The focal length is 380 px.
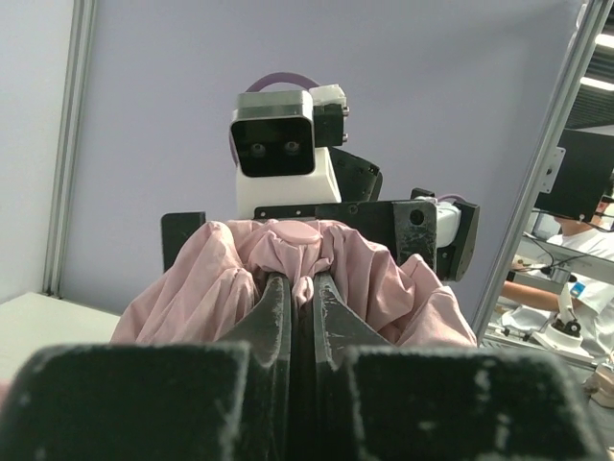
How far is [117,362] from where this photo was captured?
0.04 metres

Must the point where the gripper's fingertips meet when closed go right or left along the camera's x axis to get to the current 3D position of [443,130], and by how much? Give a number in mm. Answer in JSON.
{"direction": "right", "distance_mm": 293}

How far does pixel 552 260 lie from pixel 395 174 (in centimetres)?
49.4

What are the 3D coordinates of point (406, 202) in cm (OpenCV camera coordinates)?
(5.1, -1.4, 19.4)

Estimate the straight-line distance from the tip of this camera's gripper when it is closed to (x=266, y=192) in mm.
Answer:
78

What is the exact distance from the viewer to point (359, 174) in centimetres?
28.0

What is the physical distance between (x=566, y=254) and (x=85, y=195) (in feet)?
3.86

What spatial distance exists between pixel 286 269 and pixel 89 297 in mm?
973

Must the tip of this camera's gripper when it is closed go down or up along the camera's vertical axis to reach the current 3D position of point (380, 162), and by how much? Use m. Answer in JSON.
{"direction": "up", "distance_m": 0.161}

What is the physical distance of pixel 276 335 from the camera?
8.4 cm

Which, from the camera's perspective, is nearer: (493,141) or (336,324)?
(336,324)

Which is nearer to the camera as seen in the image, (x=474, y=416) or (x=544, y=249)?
(x=474, y=416)

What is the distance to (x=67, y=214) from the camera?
891 mm

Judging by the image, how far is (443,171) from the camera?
32.16 inches

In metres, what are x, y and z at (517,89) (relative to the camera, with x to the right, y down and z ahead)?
(0.436, -0.286, 0.777)

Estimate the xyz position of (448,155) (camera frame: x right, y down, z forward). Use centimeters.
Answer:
(30.4, -15.8, 81.1)

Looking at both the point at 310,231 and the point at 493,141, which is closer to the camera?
the point at 310,231

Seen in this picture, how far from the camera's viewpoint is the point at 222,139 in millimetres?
845

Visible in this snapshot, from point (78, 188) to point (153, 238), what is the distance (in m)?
0.21

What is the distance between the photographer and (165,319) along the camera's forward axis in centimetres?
13.3

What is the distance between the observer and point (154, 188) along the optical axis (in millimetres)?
876

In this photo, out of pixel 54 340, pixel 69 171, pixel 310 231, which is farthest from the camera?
pixel 69 171

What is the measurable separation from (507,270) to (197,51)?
0.83 m

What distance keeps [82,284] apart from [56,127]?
1.217ft

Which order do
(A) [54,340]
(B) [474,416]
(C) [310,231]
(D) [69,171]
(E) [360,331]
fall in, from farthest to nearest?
(D) [69,171]
(A) [54,340]
(C) [310,231]
(E) [360,331]
(B) [474,416]

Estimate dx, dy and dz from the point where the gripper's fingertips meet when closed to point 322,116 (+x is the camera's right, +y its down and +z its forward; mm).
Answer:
(11, -78, 55)

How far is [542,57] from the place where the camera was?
0.76 m
